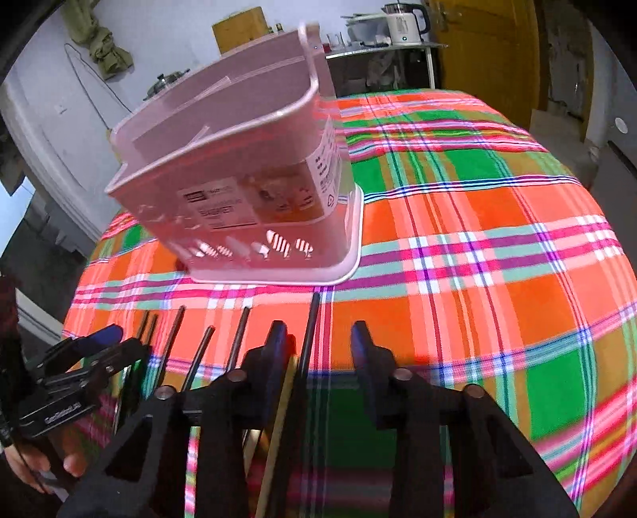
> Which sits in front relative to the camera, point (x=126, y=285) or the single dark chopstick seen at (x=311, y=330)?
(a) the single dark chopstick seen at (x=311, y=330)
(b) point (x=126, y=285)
a
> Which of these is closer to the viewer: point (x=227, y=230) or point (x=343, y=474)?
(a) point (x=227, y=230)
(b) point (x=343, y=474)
b
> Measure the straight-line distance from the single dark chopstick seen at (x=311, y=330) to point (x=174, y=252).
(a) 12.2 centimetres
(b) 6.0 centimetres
a
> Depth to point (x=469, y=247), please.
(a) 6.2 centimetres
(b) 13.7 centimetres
b
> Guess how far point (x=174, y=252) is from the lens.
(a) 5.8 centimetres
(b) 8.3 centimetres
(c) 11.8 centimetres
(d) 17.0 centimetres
d
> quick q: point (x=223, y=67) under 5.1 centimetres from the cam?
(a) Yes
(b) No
b
